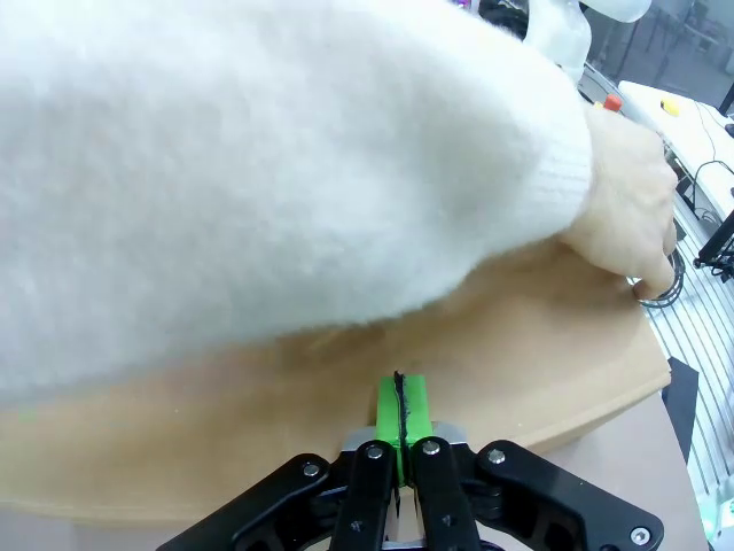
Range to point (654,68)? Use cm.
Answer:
212.1
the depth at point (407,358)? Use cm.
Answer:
18.0
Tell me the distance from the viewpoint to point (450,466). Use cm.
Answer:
8.9
